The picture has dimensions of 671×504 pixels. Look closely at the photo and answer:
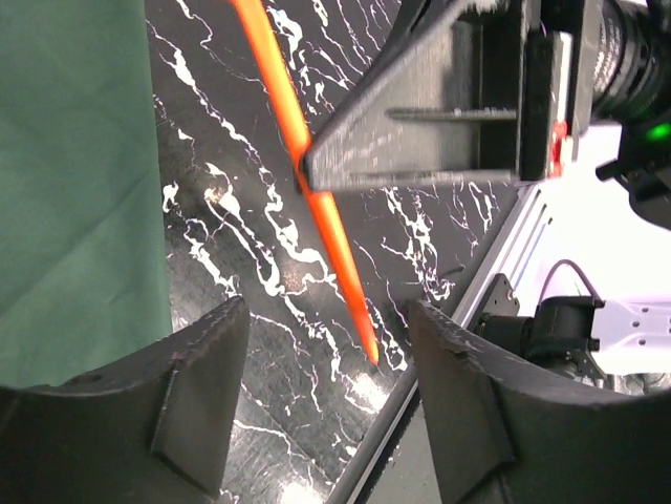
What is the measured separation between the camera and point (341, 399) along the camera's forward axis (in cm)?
38.7

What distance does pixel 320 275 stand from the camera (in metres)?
0.39

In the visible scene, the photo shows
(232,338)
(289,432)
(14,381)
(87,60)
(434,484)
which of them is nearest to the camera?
(232,338)

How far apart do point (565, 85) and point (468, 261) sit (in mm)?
416

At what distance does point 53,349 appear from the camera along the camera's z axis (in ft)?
0.81

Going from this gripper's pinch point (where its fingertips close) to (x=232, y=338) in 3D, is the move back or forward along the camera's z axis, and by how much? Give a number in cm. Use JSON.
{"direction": "back", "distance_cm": 2.6}

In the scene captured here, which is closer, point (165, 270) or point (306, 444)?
point (165, 270)

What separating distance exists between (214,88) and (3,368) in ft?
0.80

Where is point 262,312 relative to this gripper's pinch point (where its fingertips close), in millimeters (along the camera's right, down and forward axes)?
(-60, 28, 193)

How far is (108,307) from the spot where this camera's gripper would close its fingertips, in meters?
0.19

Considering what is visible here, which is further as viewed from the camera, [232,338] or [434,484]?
[434,484]

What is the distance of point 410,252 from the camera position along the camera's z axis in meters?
0.47

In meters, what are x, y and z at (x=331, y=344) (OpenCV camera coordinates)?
(-0.005, 0.084, 0.386)

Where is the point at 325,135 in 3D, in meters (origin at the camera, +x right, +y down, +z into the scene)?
(-0.004, -0.038, 0.128)

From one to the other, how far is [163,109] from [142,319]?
0.16 meters

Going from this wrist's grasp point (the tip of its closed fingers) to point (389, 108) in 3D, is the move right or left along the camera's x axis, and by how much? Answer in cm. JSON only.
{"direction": "right", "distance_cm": 1.9}

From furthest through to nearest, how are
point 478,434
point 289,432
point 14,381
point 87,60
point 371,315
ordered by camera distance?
point 371,315, point 289,432, point 87,60, point 14,381, point 478,434

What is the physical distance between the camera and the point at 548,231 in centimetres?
70.8

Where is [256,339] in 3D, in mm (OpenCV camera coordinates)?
(-66, 69, 337)

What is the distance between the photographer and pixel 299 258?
37.2 cm

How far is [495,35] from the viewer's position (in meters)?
0.15

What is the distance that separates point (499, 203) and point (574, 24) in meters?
0.50

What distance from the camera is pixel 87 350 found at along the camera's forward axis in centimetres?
25.8

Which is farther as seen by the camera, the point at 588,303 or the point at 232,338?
the point at 588,303

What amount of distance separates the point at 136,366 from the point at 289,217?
0.958 ft

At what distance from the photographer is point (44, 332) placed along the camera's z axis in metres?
0.24

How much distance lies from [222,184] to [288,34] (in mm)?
171
